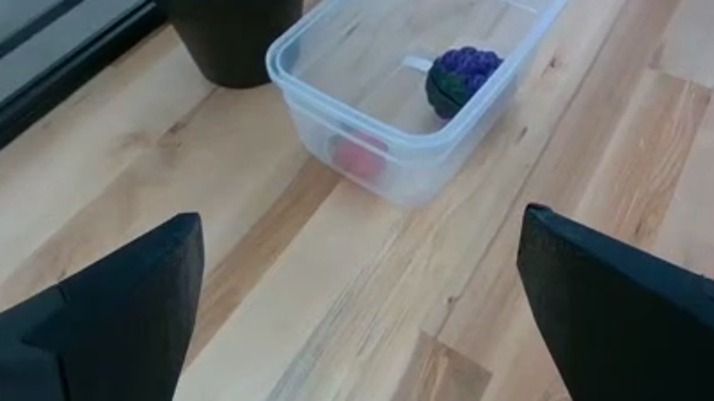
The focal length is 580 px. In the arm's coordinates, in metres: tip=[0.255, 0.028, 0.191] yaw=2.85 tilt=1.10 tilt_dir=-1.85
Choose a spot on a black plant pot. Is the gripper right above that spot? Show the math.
Black plant pot: pixel (230, 23)
Spot straight below the gripper: below the picture
Offset right in the picture ≈ -0.063 m
Offset up in the picture ≈ 0.249 m
Picture right, in the arm's axes = (cos(yaw), sin(yaw)) = (cos(2.85), sin(2.85)) = (-0.958, 0.287)
Picture up, in the arm's axes = (-sin(yaw), cos(yaw)) = (-0.287, -0.958)
Move = offset right × picture right + offset up × picture up = -0.063 × (-0.958, 0.287) + 0.249 × (-0.287, -0.958) = (-0.011, -0.257) m
Target = tip + move = (0.255, 0.028) + (-0.011, -0.257) = (0.244, -0.229) m
Length of the move = √((-0.011)² + (-0.257)²) = 0.257 m
Lined up (within 0.02 m)? 0.257 ≥ 0.02, so no
